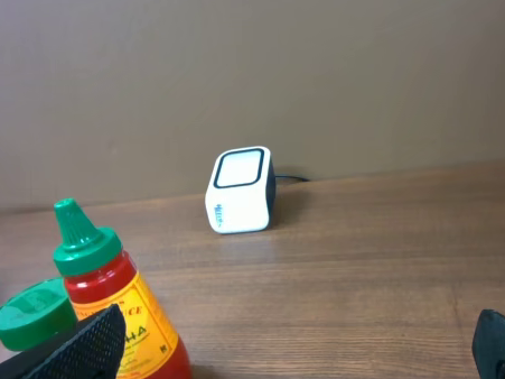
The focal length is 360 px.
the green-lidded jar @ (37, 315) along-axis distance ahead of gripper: 15 cm.
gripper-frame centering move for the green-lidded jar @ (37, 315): 21 cm to the left, then 14 cm down.
